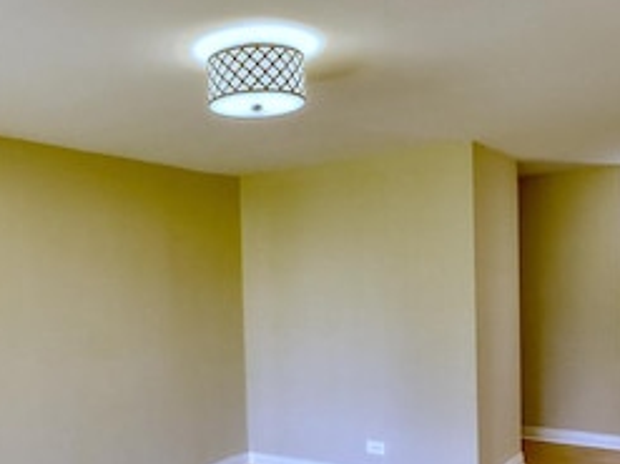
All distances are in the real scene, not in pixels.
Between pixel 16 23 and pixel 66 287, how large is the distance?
2.03 meters

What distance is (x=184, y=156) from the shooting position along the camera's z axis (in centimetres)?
439

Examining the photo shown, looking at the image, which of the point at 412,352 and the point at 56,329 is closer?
the point at 56,329

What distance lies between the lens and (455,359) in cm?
437

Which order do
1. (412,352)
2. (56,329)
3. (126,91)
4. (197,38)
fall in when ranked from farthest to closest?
(412,352)
(56,329)
(126,91)
(197,38)

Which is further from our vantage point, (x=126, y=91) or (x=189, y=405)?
(x=189, y=405)

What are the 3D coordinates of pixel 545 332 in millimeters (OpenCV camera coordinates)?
(1996, 915, 6045)

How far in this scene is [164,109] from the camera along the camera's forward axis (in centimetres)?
321

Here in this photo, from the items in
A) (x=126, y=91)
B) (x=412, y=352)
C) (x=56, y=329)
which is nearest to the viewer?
(x=126, y=91)

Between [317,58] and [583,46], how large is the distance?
3.15 ft

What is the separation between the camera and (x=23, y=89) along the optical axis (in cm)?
276

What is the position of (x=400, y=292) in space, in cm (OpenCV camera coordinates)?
(58, 43, 461)

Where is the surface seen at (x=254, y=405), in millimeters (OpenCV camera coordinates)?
(-465, 1402, 5192)

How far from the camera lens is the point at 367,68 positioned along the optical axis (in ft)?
9.11

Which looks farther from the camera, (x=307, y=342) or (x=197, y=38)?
(x=307, y=342)

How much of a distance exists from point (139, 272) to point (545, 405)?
12.5ft

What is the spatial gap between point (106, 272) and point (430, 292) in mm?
2102

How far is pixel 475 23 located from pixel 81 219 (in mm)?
2564

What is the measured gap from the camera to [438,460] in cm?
440

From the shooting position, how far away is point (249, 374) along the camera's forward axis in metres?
5.22

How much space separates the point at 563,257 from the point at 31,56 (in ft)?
15.8

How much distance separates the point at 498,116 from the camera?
148 inches

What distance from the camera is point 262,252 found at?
205 inches
